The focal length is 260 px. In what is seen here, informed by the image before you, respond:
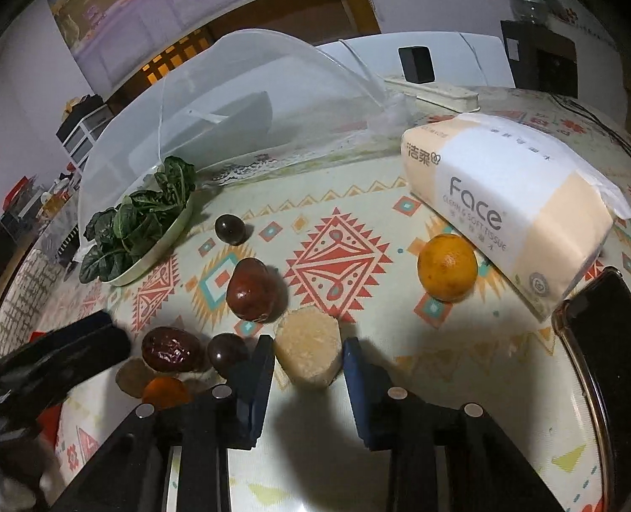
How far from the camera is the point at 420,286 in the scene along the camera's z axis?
0.454 feet

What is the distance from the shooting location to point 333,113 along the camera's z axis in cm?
23.0

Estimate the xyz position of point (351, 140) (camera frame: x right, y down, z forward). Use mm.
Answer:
(34, -111, 228)

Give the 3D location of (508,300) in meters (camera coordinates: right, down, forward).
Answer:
(0.107, 0.022, 0.112)

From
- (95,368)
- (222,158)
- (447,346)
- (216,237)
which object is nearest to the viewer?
(95,368)

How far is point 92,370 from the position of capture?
0.075m

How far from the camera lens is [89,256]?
22.6 centimetres

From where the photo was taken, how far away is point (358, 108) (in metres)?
0.217

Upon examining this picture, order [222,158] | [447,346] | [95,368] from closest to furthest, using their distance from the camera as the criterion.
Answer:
[95,368] < [447,346] < [222,158]

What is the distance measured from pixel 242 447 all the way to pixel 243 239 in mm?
180

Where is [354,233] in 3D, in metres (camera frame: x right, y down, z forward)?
(0.028, -0.016, 0.183)

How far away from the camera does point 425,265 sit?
119 mm

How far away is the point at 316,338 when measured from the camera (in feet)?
0.363

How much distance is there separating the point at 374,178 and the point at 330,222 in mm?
65

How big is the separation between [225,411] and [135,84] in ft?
5.995

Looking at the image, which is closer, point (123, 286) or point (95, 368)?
point (95, 368)

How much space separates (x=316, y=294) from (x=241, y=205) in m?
0.153

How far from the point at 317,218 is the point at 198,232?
0.453 feet

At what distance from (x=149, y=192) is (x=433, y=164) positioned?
0.915 feet

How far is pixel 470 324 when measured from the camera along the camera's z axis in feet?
0.372

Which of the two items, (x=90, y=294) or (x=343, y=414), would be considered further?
(x=90, y=294)

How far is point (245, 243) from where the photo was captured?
8.54 inches

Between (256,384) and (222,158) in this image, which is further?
(222,158)
